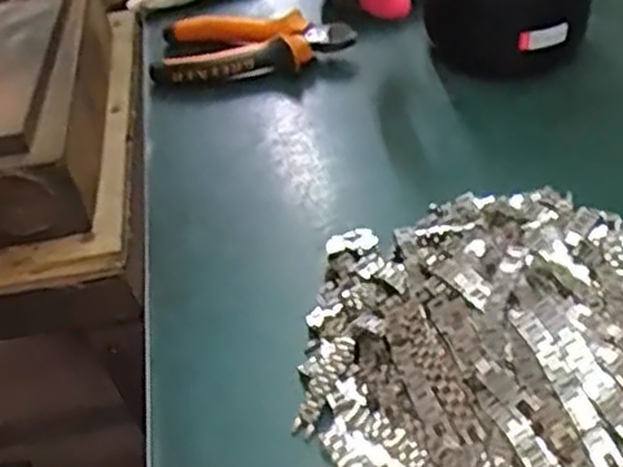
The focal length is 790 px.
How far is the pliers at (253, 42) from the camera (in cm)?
60.4
